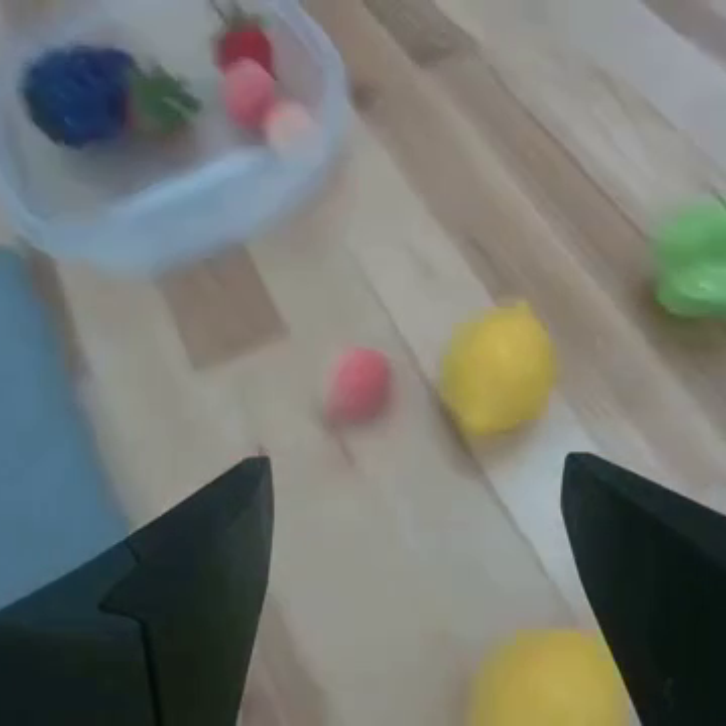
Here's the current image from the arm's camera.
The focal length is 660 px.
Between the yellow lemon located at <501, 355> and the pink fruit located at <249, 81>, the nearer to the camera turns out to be the yellow lemon.
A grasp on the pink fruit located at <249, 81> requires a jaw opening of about three centimetres.
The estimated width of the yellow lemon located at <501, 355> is five centimetres.
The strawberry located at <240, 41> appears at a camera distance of thirty-four centimetres.
